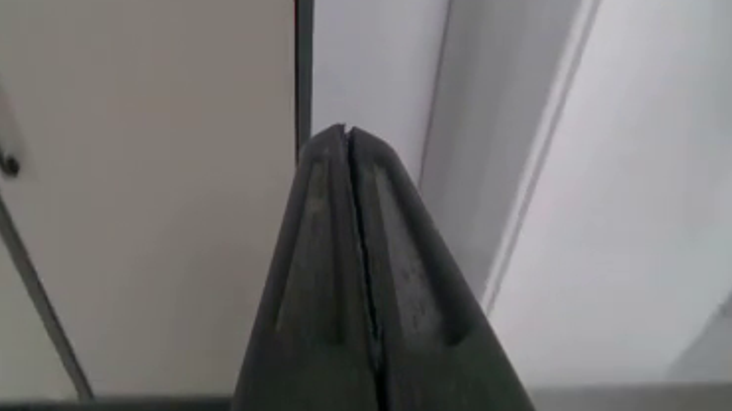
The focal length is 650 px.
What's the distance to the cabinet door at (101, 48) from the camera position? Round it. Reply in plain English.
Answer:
Seen from the camera, the cabinet door at (101, 48) lies at a depth of 38 cm.
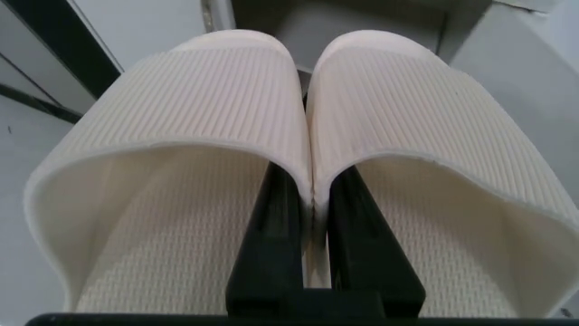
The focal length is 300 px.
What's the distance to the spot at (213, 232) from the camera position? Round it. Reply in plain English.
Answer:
Seen from the camera, the spot at (213, 232) lies at a depth of 21 cm.
